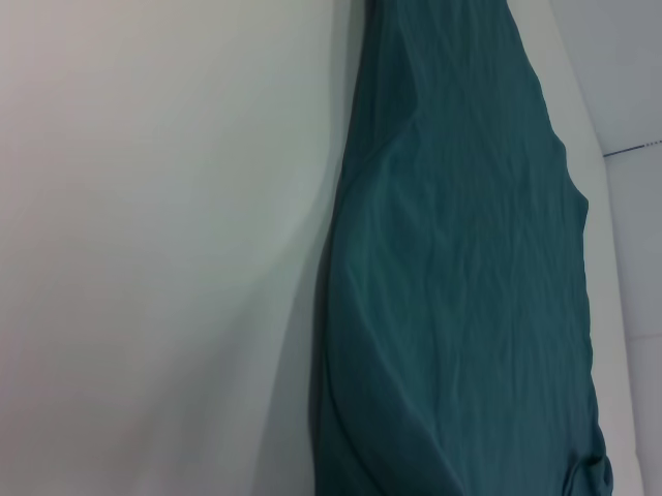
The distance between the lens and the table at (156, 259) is 7 inches.
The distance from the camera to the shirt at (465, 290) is 16 inches.
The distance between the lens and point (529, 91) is 27 inches.
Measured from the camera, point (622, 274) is 42 inches away.
